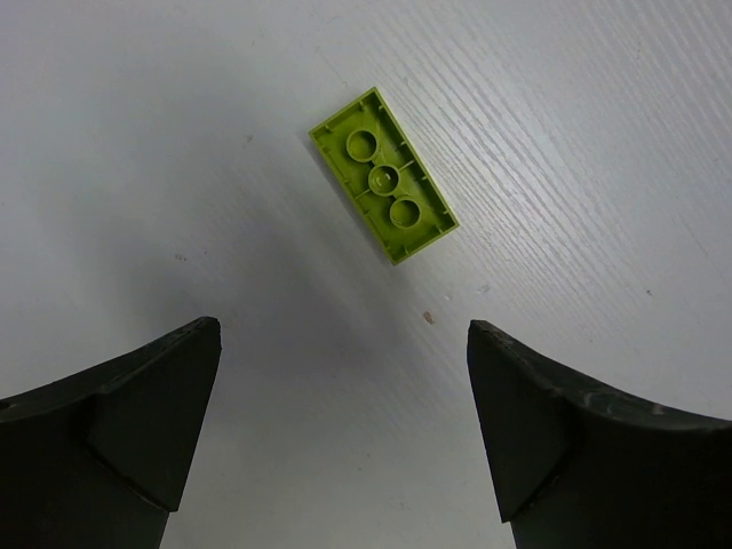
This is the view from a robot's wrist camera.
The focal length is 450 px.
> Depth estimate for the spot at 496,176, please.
197 millimeters.
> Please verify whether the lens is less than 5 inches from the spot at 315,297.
No.
